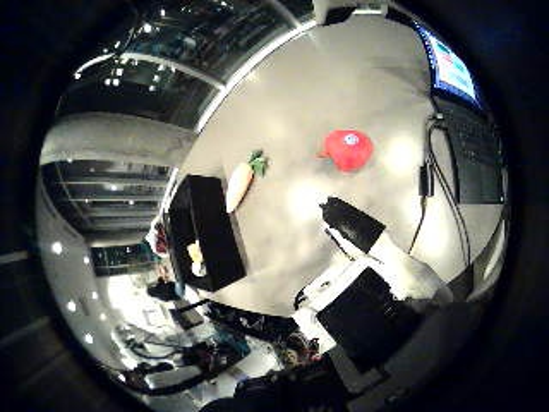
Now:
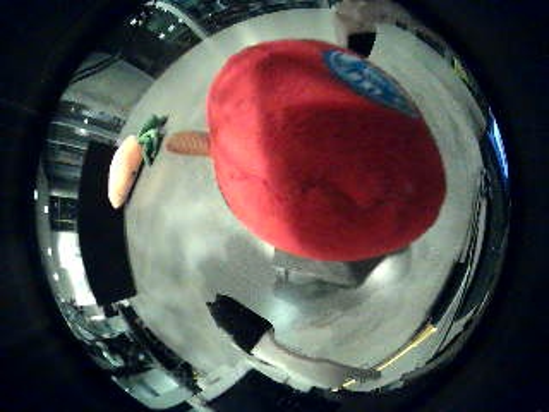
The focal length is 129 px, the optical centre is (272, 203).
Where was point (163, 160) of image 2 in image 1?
[274, 170]
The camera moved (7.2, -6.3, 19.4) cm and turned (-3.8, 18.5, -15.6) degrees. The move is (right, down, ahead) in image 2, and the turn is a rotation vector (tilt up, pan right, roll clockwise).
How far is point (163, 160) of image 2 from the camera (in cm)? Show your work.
Match in image 1: (274, 170)
Lens distortion: too large to triangulate
Estimated depth ≈ 13.8 cm
